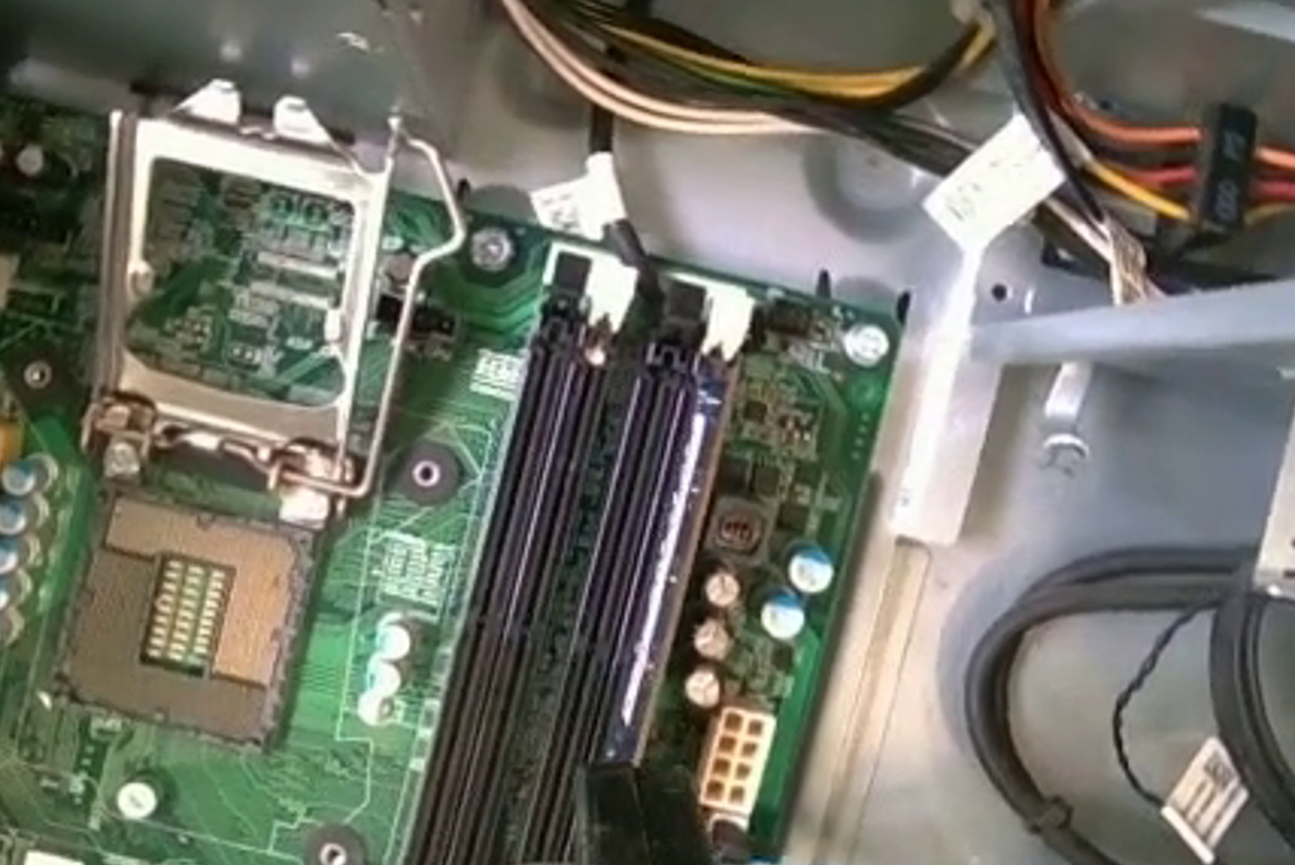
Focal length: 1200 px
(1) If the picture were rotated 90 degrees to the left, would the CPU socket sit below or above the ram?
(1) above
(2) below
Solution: (2)
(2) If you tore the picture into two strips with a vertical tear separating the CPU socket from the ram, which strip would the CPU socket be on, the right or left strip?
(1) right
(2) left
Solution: (2)
